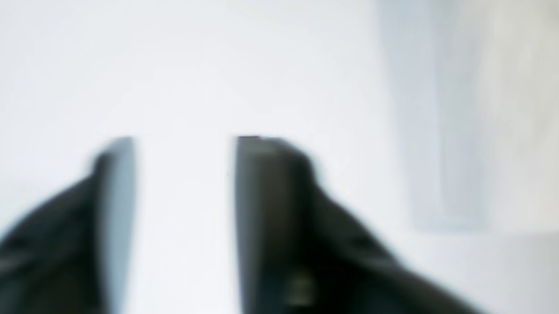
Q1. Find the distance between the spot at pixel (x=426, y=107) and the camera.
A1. around 192 millimeters

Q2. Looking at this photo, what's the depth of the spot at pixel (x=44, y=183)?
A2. around 212 millimeters

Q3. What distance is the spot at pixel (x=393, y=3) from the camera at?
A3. around 188 millimeters

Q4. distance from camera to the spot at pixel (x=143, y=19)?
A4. around 197 millimeters

